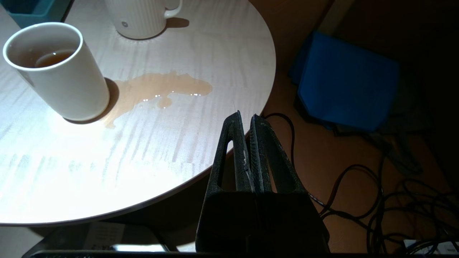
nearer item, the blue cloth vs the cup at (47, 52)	the cup
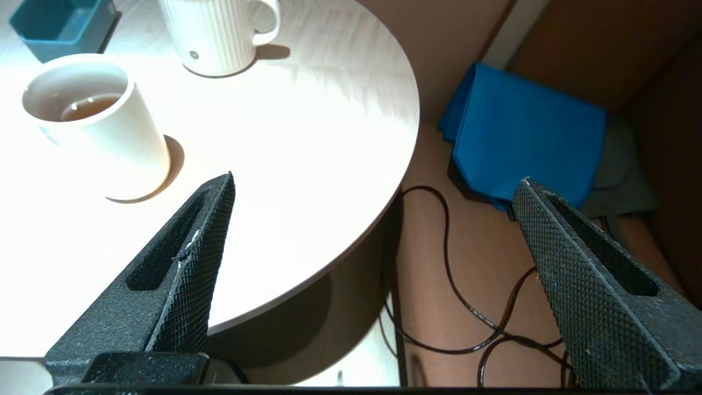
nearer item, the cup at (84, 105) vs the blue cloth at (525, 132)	the cup
